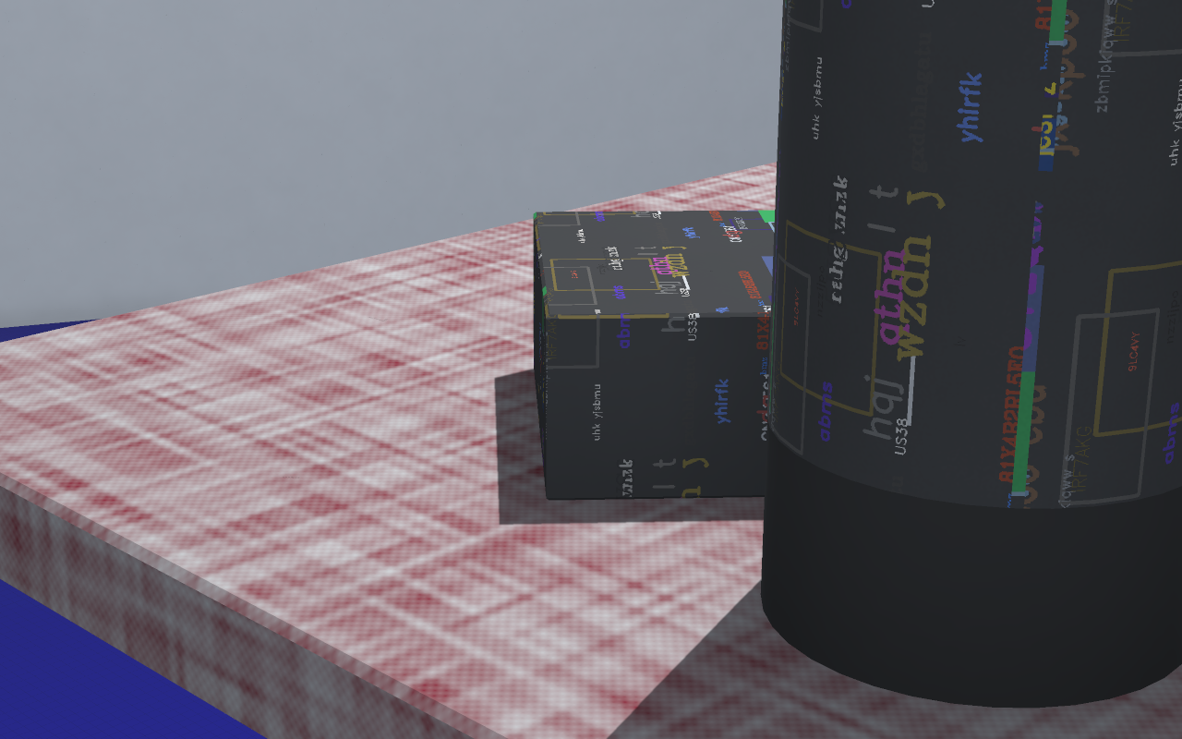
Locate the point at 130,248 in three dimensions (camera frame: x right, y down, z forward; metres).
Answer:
(-0.646, -0.169, 2.711)

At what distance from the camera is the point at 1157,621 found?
1.190 ft

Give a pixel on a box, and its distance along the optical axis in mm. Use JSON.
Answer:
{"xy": [653, 352], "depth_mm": 441}

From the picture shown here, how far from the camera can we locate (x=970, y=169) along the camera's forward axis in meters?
0.328

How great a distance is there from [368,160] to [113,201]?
36.6 cm

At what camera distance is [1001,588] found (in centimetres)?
35.1

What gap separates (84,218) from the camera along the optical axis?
2.676 m

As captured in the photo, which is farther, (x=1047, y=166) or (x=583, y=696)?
(x=583, y=696)

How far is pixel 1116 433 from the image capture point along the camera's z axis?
343mm

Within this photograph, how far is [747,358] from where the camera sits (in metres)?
0.442

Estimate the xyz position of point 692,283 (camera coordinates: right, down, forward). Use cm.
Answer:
(2.4, -2.1, 46.2)

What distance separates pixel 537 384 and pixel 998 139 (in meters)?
0.202

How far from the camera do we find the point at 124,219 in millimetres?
2695

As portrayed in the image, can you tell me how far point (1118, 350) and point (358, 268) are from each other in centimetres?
34.9

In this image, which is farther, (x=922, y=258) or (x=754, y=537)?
(x=754, y=537)

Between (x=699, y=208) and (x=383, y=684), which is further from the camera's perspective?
(x=699, y=208)

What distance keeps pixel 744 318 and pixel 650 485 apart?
0.046 metres

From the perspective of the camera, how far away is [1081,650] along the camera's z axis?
1.167ft
